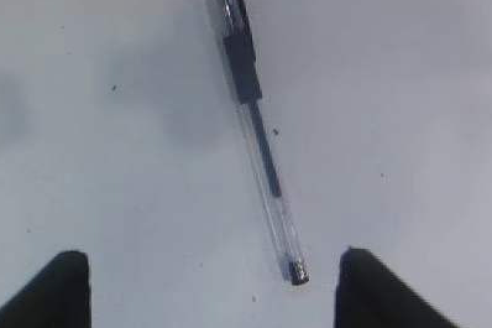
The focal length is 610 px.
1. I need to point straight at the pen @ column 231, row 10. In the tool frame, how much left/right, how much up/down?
0.9 centimeters to the right, 2.8 centimeters up
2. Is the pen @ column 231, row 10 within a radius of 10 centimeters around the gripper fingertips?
No
